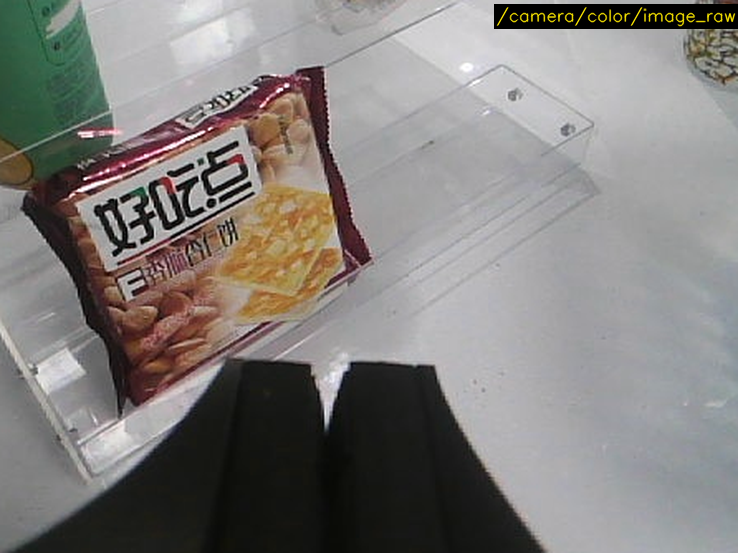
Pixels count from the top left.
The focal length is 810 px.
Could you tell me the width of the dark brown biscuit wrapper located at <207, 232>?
approx. 0.138 m

